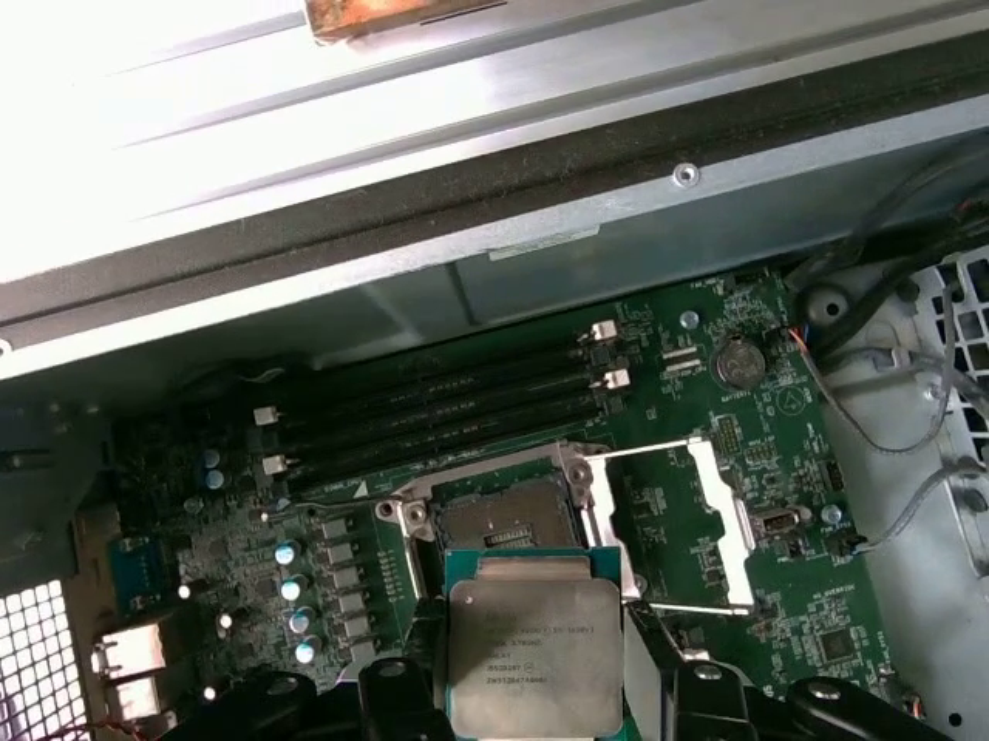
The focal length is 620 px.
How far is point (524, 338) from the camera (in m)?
0.26
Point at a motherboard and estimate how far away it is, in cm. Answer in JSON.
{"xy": [294, 505], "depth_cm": 26.1}
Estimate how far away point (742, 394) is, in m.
0.26
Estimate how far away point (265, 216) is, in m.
0.12
